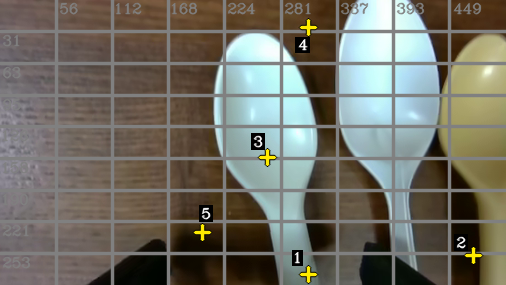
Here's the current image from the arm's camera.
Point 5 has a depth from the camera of 10.3 centimetres.
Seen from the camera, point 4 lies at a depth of 10.7 centimetres.
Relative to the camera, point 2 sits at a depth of 11.2 centimetres.
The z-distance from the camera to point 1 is 9.8 centimetres.
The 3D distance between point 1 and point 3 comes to 4.2 centimetres.
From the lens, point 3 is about 9.3 centimetres away.
